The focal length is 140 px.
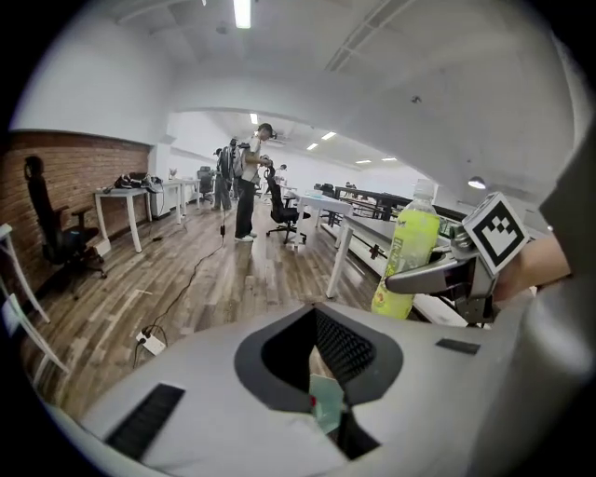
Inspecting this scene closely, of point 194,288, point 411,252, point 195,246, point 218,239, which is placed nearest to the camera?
point 411,252

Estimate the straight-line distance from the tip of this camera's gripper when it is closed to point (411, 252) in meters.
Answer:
0.148

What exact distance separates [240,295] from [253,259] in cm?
55.2

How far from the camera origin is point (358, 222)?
0.834 metres

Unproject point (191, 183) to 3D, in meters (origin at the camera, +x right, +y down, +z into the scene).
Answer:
(-2.334, -1.024, 2.246)

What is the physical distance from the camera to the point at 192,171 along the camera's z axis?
9.062 ft

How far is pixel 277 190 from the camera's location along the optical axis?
181.8 cm

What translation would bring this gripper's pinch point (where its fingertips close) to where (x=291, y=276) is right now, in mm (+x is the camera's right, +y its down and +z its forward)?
(-179, 366, 1253)

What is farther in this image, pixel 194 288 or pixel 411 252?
pixel 194 288

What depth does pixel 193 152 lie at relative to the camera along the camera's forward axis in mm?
2552

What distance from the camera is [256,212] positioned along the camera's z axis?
3.397 metres

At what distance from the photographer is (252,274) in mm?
1266

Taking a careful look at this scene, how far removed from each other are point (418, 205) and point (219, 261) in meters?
1.623

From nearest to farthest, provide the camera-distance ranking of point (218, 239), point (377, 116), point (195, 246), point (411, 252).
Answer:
point (411, 252) < point (195, 246) < point (218, 239) < point (377, 116)

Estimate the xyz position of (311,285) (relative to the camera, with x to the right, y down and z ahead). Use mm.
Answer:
(31, 489, 1291)

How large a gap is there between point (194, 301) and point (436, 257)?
1.296m

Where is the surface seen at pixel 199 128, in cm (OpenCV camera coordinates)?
(-267.1, -261.8, 245.3)

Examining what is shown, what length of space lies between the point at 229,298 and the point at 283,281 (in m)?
0.497

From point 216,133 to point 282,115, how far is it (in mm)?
3058

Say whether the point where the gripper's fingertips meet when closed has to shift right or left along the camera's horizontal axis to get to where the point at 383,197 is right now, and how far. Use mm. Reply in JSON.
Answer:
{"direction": "right", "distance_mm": 958}

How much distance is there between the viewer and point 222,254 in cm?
143.7

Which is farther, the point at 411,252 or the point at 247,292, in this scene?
the point at 247,292

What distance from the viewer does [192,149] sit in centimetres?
246.9

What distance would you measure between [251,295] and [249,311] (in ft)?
0.519

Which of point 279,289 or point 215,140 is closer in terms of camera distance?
point 279,289

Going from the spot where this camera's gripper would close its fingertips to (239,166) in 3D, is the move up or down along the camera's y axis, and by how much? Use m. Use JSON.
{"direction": "up", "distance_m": 0.909}

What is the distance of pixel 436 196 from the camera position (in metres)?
3.805
